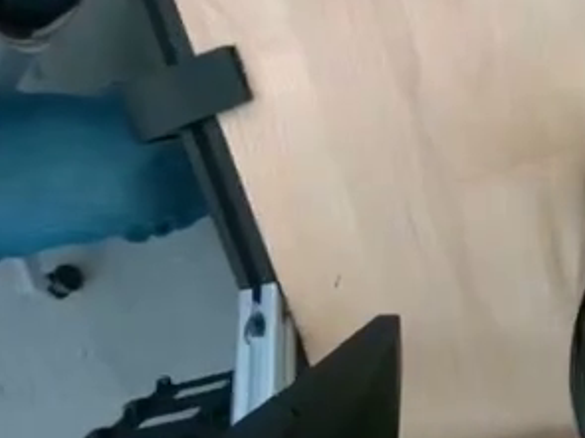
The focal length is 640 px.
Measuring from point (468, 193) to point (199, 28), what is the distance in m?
0.130

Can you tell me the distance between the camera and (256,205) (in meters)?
0.286

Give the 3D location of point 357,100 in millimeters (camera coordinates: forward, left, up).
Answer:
(261, -27, 48)

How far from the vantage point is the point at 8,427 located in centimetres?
140.4

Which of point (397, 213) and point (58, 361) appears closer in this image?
point (397, 213)

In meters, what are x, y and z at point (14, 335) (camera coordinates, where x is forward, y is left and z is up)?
(1.345, 0.513, -0.223)

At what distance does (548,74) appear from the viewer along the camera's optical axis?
0.764 ft

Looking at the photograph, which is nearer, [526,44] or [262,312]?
[526,44]

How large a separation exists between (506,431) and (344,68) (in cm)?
17.0

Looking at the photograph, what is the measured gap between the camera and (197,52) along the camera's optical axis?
0.280m

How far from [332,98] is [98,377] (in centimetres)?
115.8

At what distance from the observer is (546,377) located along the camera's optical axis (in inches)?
10.12

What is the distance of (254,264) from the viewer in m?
0.291

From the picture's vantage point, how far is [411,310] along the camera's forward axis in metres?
0.272

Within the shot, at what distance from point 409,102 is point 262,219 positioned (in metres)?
0.082

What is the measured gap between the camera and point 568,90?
0.759 feet

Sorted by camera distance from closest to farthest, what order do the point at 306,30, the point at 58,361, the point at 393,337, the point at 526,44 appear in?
the point at 393,337, the point at 526,44, the point at 306,30, the point at 58,361

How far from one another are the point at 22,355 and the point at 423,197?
49.37 inches

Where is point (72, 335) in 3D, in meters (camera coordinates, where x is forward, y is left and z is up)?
(1.303, 0.399, -0.220)

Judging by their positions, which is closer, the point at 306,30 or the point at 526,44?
the point at 526,44

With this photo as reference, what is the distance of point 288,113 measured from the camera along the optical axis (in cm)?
27.3

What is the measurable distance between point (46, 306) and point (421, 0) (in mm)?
1197

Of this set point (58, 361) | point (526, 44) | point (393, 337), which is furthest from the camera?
point (58, 361)
